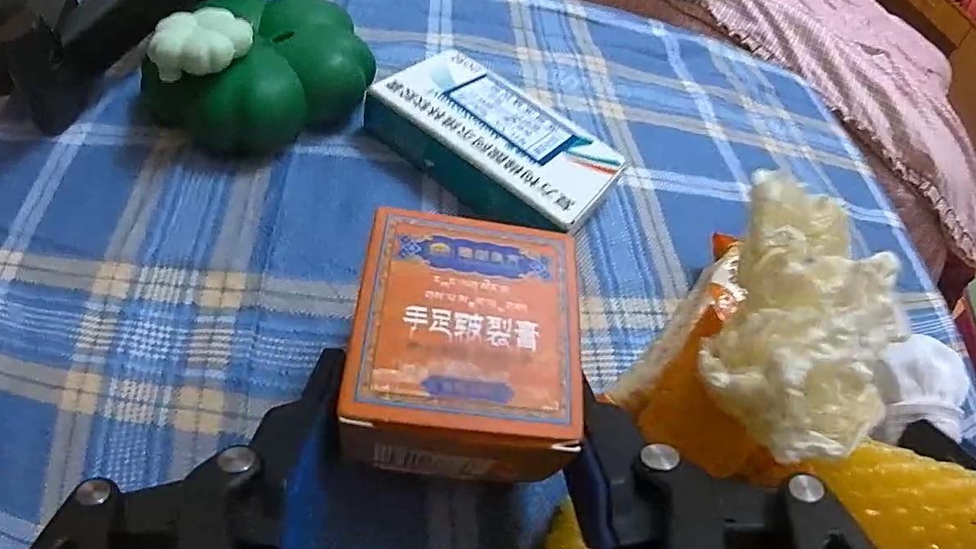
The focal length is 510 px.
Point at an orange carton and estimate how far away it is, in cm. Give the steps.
Position in the image: (466, 327)
Edge pixels: (353, 333), (578, 365)
Apparent size = √((578 - 353)² + (365 - 333)²) = 227 px
Actual size ≈ 4.2 cm
Distance from the camera = focal length × actual size / apparent size = 510 × 4.2 / 227 = 9.4 cm
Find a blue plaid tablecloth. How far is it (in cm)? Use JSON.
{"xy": [88, 281], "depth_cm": 12.9}
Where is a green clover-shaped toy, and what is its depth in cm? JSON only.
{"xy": [262, 78], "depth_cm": 16.1}
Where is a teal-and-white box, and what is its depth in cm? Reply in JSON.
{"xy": [498, 136], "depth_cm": 17.4}
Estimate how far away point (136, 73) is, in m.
0.19
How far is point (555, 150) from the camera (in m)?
0.17
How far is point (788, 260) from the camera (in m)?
0.09
